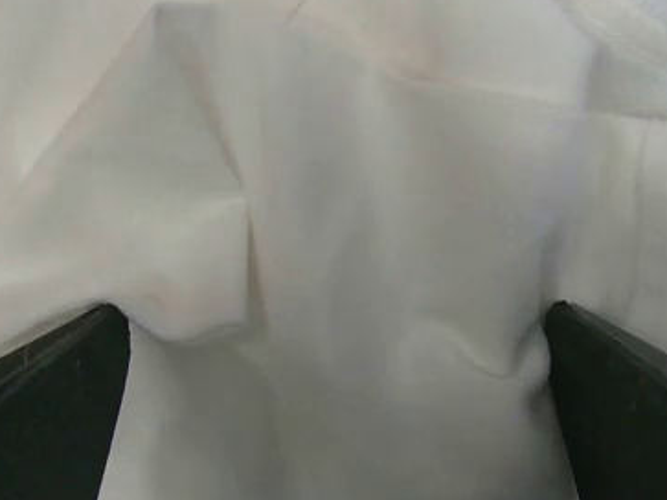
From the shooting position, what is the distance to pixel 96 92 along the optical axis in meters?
0.16

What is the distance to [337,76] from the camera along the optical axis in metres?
0.15

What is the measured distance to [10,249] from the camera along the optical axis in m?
0.16

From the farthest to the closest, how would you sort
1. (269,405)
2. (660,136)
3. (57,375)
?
(269,405), (660,136), (57,375)

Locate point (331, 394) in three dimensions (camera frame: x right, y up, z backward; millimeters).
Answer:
(0, -31, -155)

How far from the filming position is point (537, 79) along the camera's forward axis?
0.14 meters

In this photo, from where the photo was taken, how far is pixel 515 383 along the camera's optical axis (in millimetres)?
145

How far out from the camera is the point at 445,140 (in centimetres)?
14.6

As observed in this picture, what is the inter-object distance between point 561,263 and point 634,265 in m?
0.01

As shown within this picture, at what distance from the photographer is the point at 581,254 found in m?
0.15

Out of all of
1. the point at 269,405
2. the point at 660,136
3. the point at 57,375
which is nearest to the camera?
the point at 57,375

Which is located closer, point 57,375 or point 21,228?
point 57,375

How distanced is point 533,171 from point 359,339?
4.9 cm

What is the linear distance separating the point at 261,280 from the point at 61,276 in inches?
1.73

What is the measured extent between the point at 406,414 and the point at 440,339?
0.056 feet

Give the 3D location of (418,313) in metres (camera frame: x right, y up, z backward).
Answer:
(0.017, -0.013, -0.149)

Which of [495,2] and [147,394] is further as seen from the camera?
[147,394]

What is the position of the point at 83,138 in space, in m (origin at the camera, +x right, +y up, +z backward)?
(-0.055, 0.024, -0.159)

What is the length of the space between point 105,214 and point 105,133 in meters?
0.02

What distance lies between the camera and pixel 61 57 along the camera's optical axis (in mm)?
164

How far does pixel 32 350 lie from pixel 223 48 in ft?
0.25

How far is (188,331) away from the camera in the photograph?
16.0 centimetres

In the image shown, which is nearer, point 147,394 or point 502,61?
point 502,61
